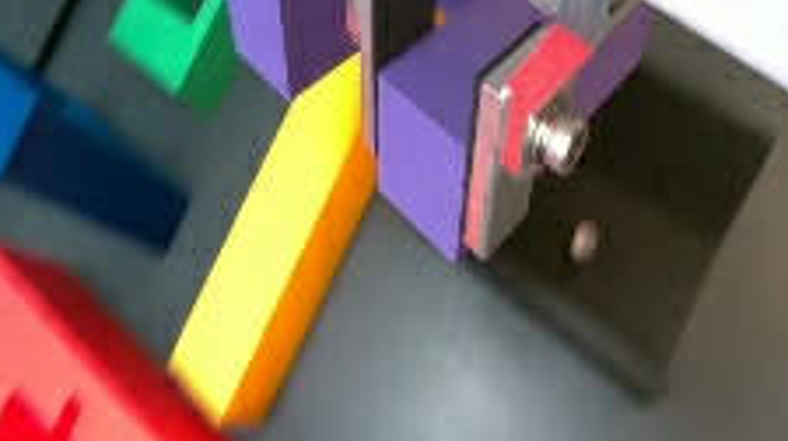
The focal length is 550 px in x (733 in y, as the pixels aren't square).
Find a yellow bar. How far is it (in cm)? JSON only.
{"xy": [302, 208], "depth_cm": 25.1}
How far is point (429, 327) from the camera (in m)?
0.27
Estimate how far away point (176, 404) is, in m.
0.28
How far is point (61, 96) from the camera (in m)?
0.31
